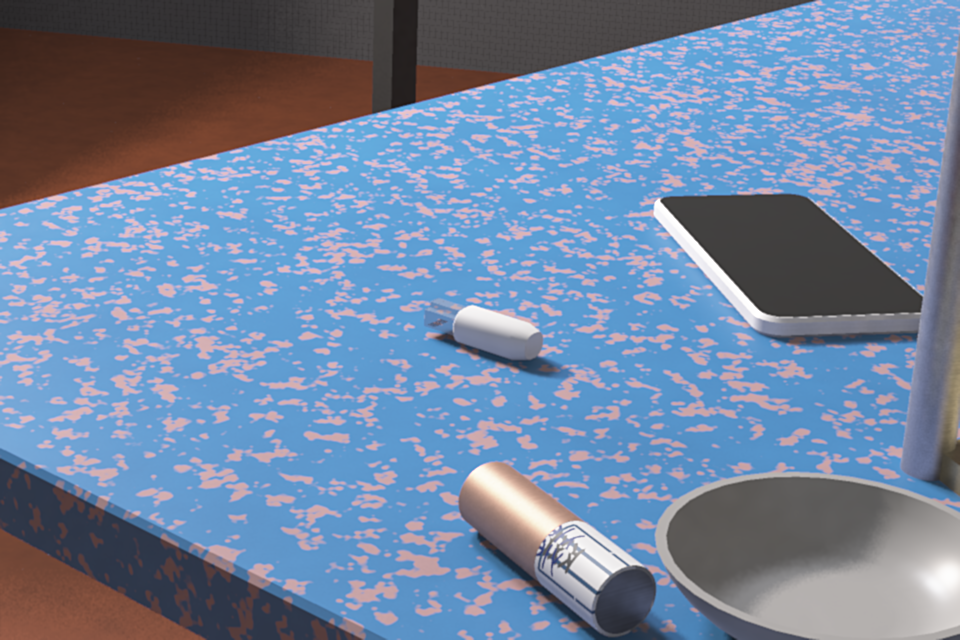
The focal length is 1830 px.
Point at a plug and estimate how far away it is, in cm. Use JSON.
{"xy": [485, 329], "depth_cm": 66.1}
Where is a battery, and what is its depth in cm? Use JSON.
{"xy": [558, 549], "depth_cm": 49.3}
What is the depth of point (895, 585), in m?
0.509
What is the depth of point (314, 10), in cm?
412.6
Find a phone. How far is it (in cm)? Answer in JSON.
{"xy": [790, 266], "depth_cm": 74.4}
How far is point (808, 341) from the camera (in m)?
0.690
